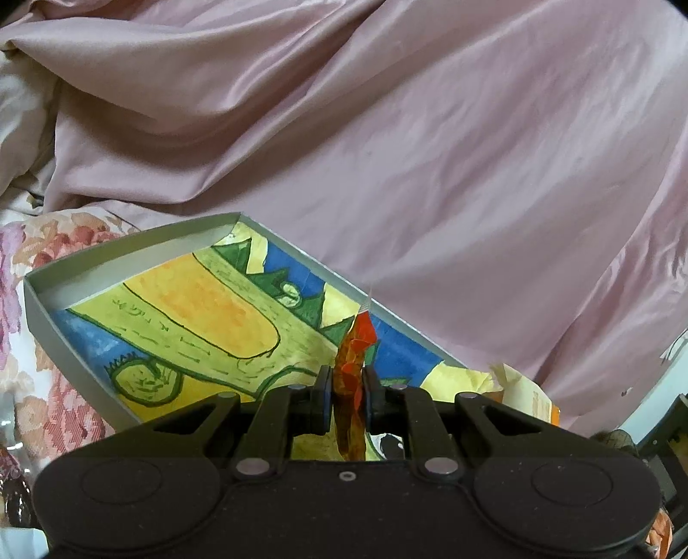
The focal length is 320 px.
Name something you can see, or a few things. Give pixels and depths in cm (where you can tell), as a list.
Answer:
- painted paper [207, 318]: 20.9 cm
- thin red-orange snack packet [353, 374]
- grey box [39, 301]

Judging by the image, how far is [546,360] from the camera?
48.8 cm

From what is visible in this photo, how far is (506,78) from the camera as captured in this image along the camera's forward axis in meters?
0.32

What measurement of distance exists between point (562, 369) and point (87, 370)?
1.980 ft

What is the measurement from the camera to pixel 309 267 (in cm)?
32.3

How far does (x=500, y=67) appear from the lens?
1.048 ft

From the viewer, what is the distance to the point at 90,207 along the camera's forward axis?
215 mm

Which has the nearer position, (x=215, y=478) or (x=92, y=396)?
(x=215, y=478)

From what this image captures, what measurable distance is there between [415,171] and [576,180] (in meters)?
0.21

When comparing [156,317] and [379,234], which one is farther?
[379,234]

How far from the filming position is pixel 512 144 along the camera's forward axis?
322mm

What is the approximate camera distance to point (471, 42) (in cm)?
31.6

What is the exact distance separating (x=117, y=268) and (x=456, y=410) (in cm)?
20.9

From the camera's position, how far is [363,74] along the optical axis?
269mm

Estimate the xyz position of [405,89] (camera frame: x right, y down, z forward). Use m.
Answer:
(0.076, -0.271, 0.354)

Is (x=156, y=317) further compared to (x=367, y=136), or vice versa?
(x=367, y=136)

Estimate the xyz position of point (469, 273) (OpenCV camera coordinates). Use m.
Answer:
(0.156, -0.029, 0.391)

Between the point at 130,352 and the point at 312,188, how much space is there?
0.30 m
